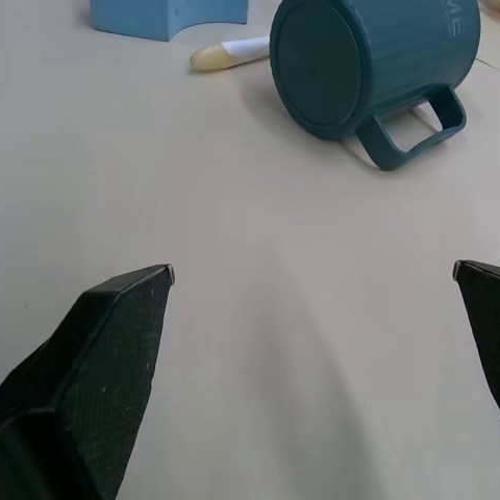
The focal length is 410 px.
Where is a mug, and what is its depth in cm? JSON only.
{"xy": [354, 63], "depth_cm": 19.1}
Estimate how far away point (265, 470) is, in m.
0.122
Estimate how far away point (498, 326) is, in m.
0.082
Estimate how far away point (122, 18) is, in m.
0.264
